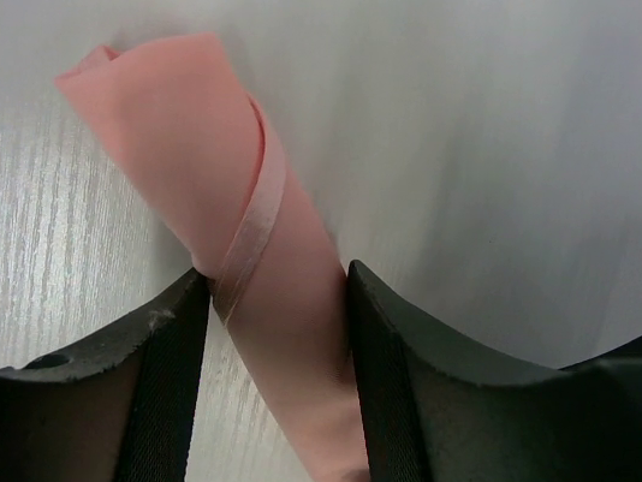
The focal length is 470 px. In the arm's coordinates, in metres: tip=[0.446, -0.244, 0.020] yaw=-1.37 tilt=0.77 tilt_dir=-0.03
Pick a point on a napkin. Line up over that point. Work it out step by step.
Napkin: pixel (190, 137)
Spot straight below the gripper: (274, 270)
Gap right in the picture ~ -0.025 m
Gap up in the picture ~ 0.041 m
Picture right, in the arm's axes = (cos(yaw), sin(yaw)) = (cos(-1.37), sin(-1.37)) = (0.199, -0.980)
Picture up, in the arm's axes = (-sin(yaw), cos(yaw)) = (0.980, 0.199)
Move = gap right * picture right + gap up * picture up = -0.025 * (0.199, -0.980) + 0.041 * (0.980, 0.199) = (0.035, 0.033) m
New position = tip + move = (0.446, -0.244) + (0.035, 0.033) = (0.481, -0.211) m
Length of the move = sqrt(0.035**2 + 0.033**2) = 0.048 m
Lined up before the move (within 0.02 m)? 0.048 >= 0.02, so no
